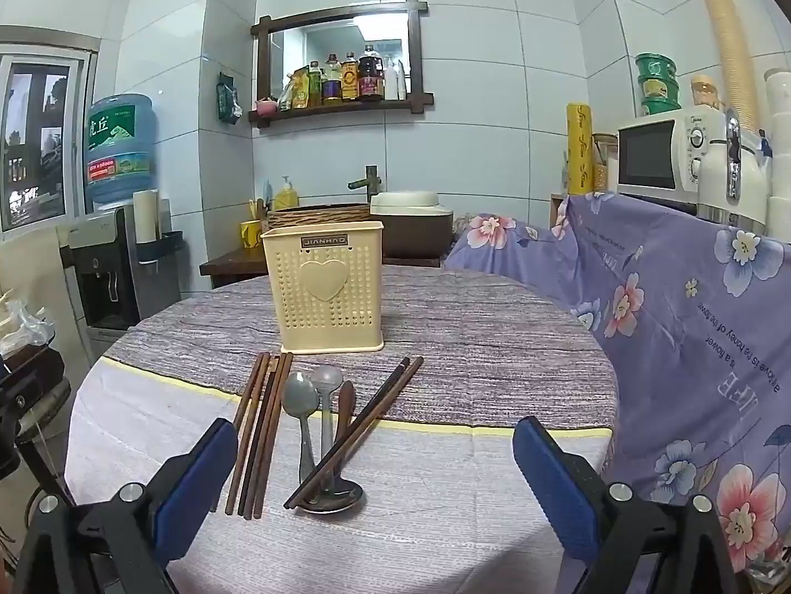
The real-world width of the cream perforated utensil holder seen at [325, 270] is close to 131 millimeters.
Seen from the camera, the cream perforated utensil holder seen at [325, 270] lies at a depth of 387 millimeters.
